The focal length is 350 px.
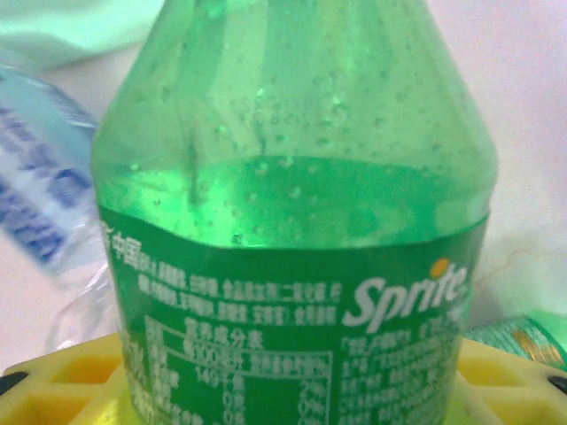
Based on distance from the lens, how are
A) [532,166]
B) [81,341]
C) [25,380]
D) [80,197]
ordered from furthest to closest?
[81,341] > [532,166] > [80,197] > [25,380]

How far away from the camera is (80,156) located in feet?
0.46

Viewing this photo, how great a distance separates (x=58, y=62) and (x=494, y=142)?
0.22 meters

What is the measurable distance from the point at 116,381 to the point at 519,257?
0.18 meters

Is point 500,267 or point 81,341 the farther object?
point 81,341

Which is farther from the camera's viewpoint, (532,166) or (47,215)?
(532,166)

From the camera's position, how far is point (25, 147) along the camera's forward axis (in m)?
0.14

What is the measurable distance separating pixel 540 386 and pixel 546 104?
14.5 cm

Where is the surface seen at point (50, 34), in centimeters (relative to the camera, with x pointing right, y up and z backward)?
(-10.3, 7.9, -15.3)

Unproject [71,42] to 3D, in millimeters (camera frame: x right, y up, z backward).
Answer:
(-100, 81, -163)

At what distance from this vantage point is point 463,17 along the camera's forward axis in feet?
0.52

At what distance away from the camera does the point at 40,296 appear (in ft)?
0.69

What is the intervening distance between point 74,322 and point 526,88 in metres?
0.27

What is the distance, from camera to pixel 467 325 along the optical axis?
0.17 meters

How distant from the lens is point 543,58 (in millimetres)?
154

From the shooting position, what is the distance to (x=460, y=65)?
160mm

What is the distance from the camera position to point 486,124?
0.528 feet
